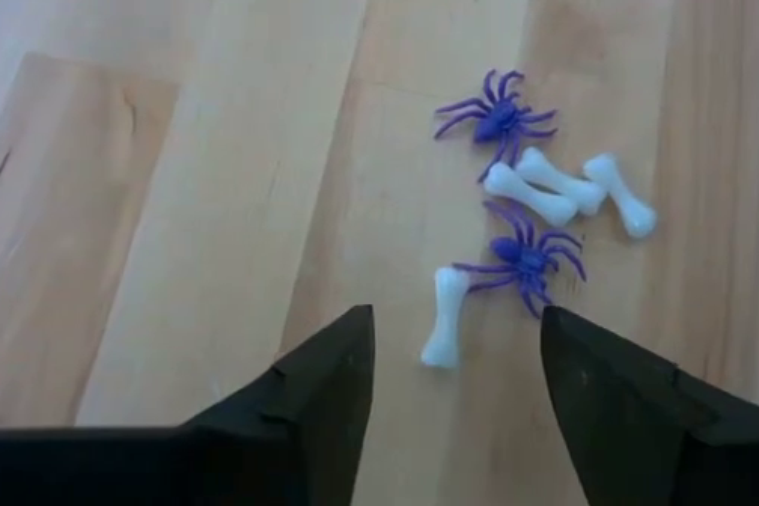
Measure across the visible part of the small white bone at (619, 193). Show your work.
True size ~ 2.4 cm
Opposite edges: (594, 158), (648, 232)
Apparent size = sqrt((648 - 594)**2 + (232 - 158)**2) = 92 px
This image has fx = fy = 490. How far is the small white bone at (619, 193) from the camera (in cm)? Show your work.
Distance from the camera = focal length * true size / apparent size = 490 * 2.4 / 92 = 12.8 cm
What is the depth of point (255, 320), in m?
0.123
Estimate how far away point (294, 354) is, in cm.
7.9
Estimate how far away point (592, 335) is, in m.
0.089
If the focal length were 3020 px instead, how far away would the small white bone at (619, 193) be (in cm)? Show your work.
Distance from the camera = focal length * true size / apparent size = 3020 * 2.4 / 92 = 78.8 cm
